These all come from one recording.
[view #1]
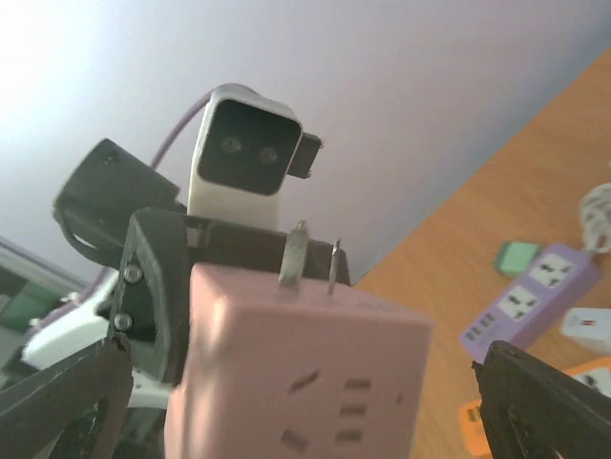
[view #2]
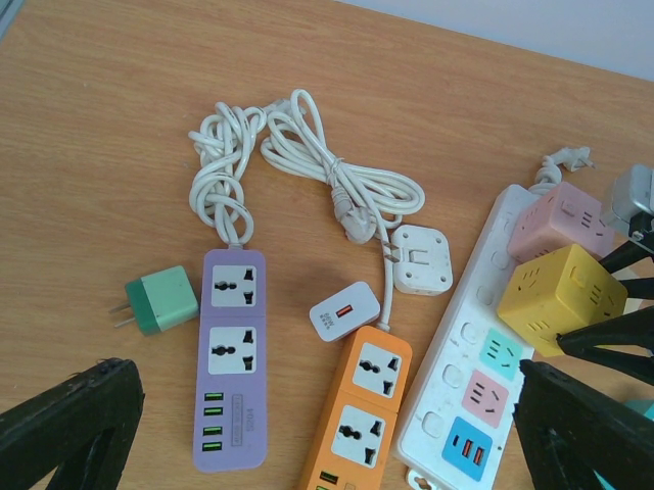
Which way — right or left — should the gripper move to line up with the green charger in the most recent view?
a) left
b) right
a)
